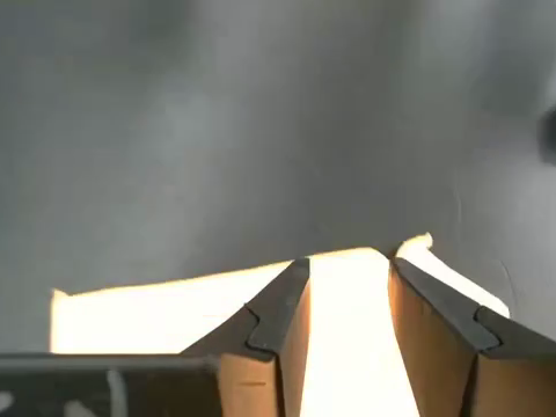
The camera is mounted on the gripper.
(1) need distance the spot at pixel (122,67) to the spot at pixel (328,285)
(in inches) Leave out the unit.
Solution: 7.1
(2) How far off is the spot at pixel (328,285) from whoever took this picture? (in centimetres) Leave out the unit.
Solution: 22.4
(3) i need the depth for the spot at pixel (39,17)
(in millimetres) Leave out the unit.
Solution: 233
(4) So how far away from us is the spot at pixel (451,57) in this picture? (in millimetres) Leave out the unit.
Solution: 283
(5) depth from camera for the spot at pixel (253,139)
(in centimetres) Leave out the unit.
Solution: 24.0
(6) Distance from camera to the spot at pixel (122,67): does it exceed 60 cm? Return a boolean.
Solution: False
